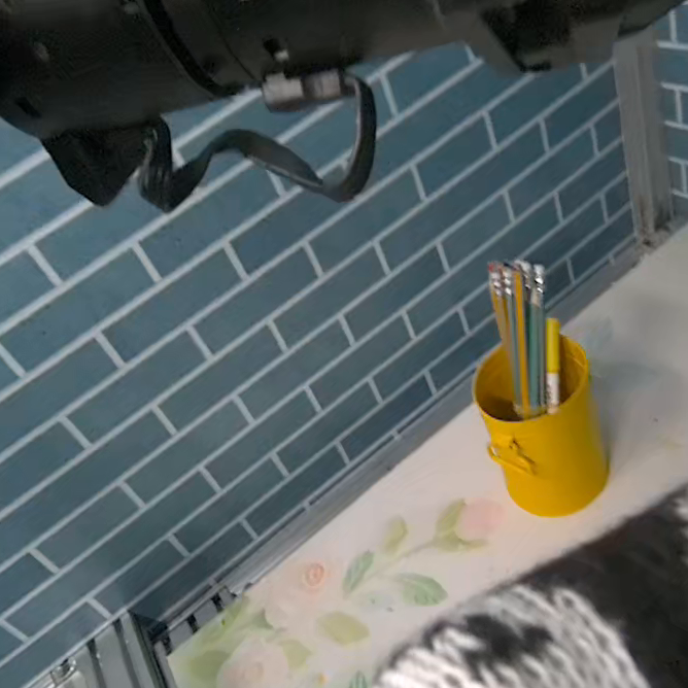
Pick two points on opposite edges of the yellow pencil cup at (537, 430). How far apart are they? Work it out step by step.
True span: about 8.8 cm
Opposite edges: (489, 440), (596, 419)
Apparent span = sqrt((596 - 489)^2 + (440 - 419)^2) = 109 px
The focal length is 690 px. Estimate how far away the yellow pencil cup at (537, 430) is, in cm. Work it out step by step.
Distance = focal length * true span / apparent span = 690 * 8.8 / 109 = 55.7 cm
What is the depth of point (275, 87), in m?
0.146
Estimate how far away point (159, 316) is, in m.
0.593
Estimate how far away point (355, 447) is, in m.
0.768
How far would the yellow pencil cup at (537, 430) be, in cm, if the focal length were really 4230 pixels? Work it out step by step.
Distance = focal length * true span / apparent span = 4230 * 8.8 / 109 = 341.5 cm
